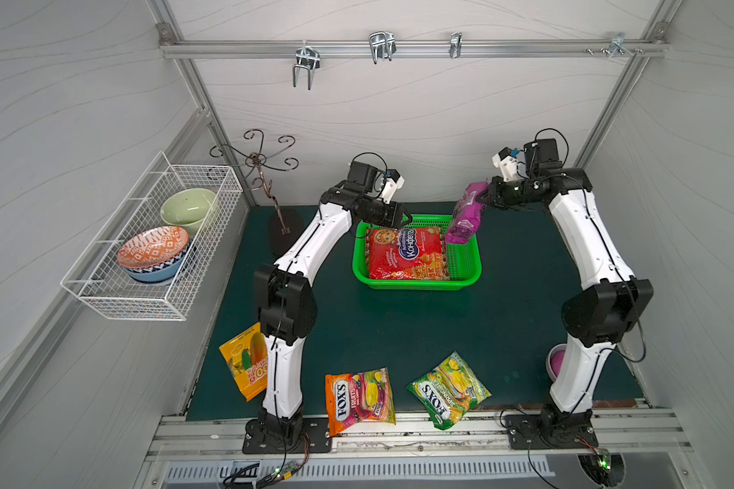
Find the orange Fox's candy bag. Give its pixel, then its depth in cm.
(353, 398), 78.0 cm
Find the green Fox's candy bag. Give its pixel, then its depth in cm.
(448, 390), 78.9 cm
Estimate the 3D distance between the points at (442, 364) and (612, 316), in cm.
43.5
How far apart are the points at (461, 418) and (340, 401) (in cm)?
29.2
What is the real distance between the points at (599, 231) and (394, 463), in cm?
64.5
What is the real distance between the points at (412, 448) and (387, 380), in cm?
15.4
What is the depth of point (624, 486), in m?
0.692
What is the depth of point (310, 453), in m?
0.720
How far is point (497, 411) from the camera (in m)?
0.794
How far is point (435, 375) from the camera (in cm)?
81.5
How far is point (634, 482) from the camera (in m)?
0.694
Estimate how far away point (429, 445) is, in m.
0.741
